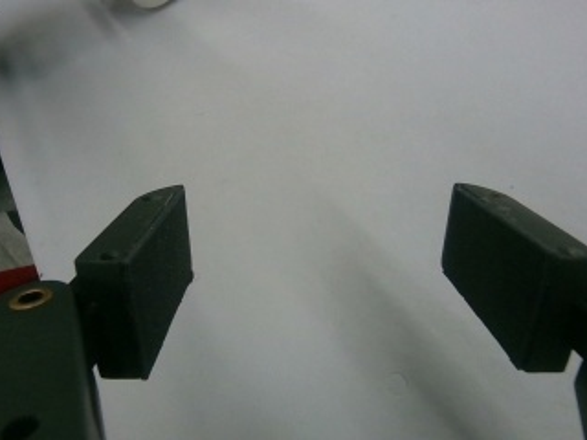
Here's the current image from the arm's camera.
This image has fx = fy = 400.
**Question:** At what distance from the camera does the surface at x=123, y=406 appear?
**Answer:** It's about 15.3 cm away.

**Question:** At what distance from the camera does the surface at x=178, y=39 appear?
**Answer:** It's about 29.3 cm away.

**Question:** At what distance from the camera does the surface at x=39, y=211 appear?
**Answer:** It's about 23.0 cm away.

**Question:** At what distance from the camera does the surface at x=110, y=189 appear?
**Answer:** It's about 22.3 cm away.

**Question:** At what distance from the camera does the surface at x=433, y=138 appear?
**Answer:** It's about 18.4 cm away.

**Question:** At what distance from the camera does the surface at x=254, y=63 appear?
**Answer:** It's about 25.2 cm away.

